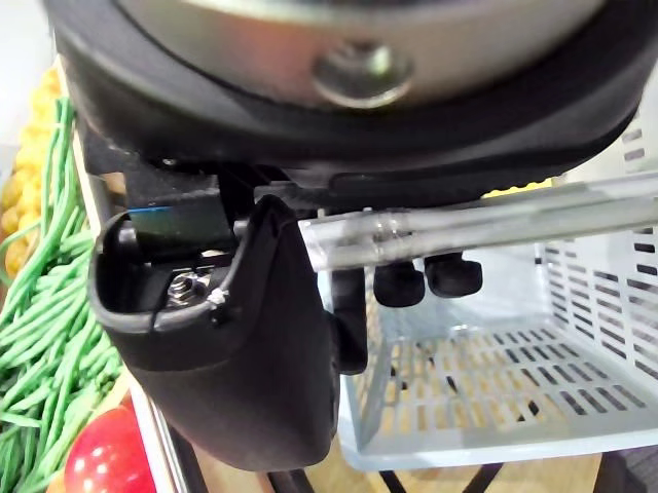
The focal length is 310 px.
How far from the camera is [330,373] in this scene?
8.8 cm

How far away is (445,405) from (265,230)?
0.251 metres

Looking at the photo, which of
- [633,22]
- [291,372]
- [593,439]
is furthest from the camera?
[593,439]

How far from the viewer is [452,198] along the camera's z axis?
82mm

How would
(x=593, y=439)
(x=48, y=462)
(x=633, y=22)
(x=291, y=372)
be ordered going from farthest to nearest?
(x=48, y=462) → (x=593, y=439) → (x=291, y=372) → (x=633, y=22)

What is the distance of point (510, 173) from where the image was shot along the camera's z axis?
2.60 inches

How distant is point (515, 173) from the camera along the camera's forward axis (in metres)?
0.066

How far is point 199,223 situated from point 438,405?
10.07 inches

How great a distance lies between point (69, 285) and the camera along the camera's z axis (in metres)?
0.317

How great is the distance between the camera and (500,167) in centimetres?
6.3

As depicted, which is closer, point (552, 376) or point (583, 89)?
point (583, 89)

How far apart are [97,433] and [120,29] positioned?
25.9cm

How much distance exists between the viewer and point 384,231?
0.091 metres

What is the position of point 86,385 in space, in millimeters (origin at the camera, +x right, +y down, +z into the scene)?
(-251, 136, 308)

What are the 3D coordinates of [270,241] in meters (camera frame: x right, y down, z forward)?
(-0.013, -0.002, 0.062)

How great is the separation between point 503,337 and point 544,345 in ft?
0.119

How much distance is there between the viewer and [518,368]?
0.275 meters

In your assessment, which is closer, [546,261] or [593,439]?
[593,439]

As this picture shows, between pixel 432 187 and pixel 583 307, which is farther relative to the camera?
pixel 583 307

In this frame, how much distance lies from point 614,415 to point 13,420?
0.532 m

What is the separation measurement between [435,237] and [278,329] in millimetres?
51

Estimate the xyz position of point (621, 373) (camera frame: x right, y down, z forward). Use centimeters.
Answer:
(22.9, 9.8, 24.5)

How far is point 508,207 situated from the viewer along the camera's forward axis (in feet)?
0.281
